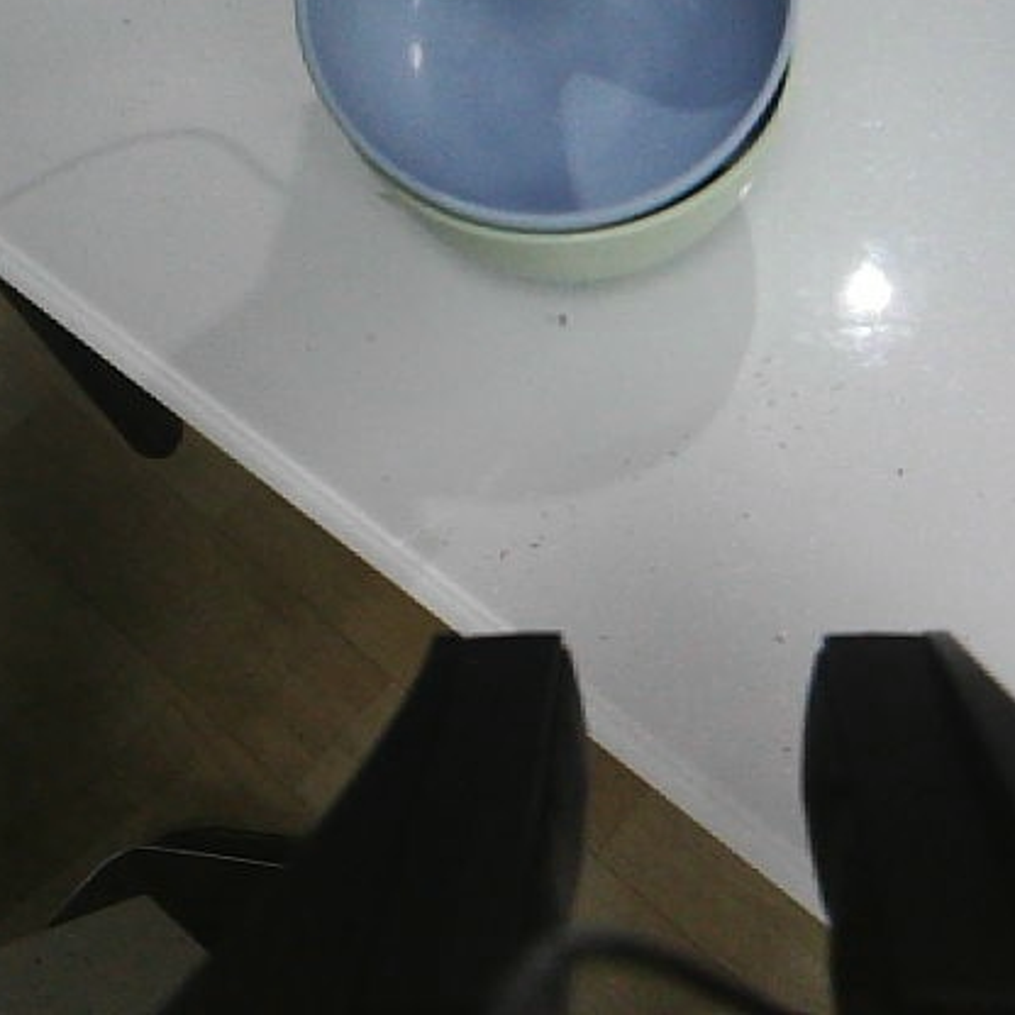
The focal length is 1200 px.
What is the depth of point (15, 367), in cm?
125.2
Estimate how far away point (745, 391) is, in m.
0.365
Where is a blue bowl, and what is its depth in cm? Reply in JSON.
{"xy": [557, 62], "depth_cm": 39.1}
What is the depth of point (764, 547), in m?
0.342
